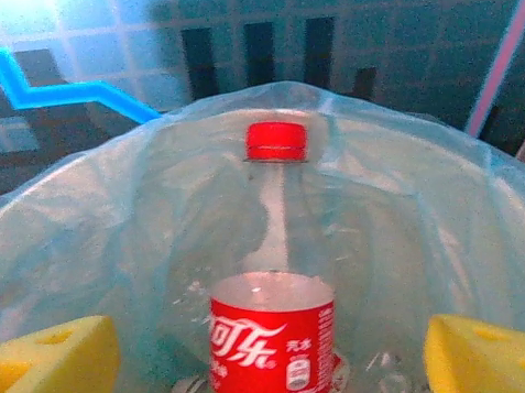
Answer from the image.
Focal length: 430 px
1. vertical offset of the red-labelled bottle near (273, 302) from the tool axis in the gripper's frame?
down: 2.4in
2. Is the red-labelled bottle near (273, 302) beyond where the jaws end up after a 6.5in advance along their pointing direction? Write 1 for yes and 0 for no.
0
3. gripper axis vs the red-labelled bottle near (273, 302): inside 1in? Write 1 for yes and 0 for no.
0
